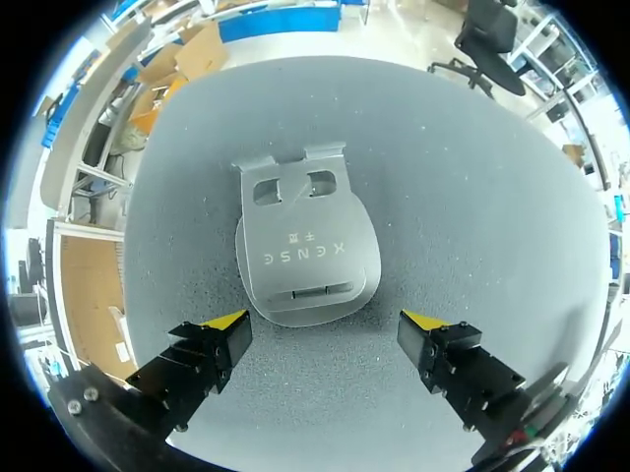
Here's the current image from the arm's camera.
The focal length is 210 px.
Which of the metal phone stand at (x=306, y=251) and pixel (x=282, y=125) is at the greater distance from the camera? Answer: pixel (x=282, y=125)
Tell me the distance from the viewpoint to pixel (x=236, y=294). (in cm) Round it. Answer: around 12 centimetres
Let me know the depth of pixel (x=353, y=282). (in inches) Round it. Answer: around 4 inches
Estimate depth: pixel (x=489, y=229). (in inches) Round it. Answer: around 5 inches
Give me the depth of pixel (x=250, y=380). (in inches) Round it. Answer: around 5 inches
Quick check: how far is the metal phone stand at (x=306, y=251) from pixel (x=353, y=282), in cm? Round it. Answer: around 3 centimetres
